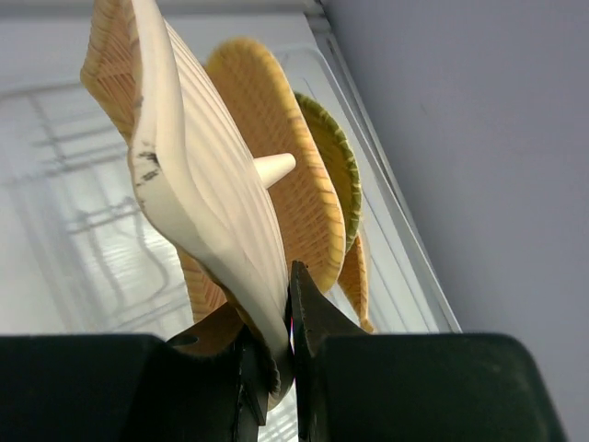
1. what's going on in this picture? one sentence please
a black gripper has hold of a cream ribbed plate, with a few more orange and yellowish plates standing behind it in a white rack.
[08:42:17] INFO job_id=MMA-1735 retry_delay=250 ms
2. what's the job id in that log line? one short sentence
the job id is MMA-1735.
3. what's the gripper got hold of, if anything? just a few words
a cream ribbed plate
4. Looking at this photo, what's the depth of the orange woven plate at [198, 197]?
In this image, the depth of the orange woven plate at [198, 197] is roughly 2.6 inches.
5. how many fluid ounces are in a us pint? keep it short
16 us fluid ounces
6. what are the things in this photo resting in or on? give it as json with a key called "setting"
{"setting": "white wire rack"}
